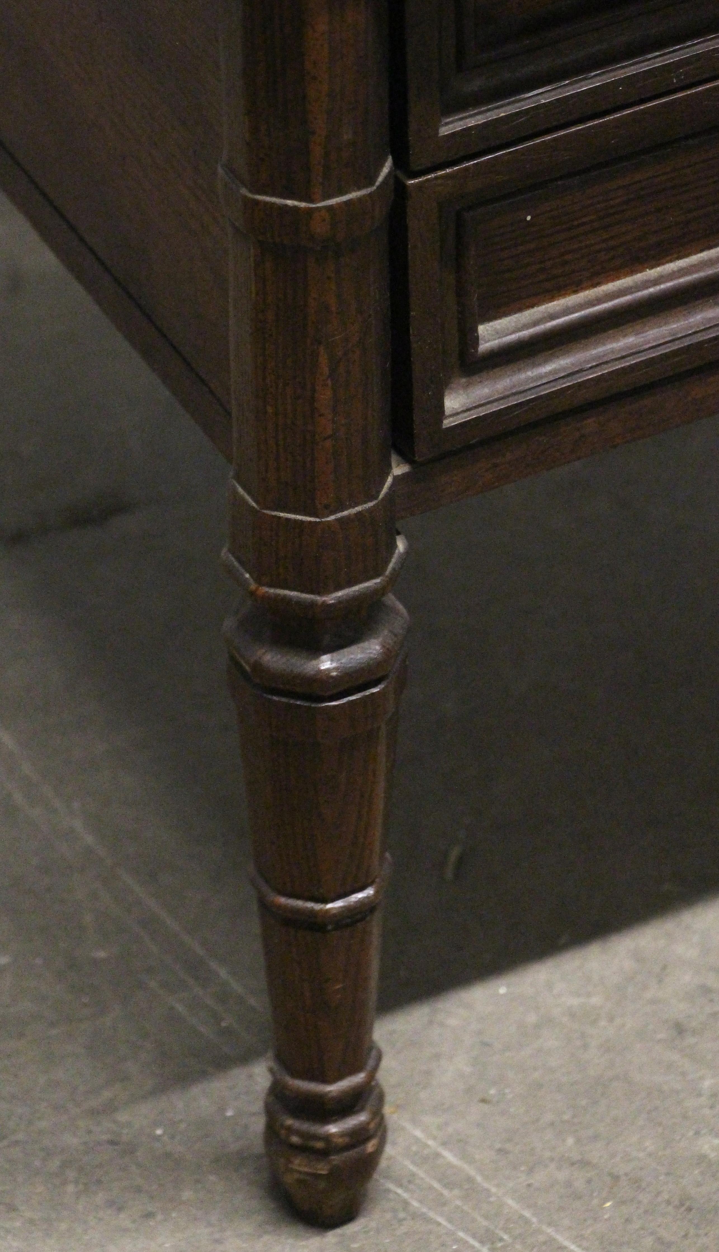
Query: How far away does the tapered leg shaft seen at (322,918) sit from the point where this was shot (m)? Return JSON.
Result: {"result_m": 1.096}
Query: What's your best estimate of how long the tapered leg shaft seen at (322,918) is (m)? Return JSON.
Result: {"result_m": 0.220}
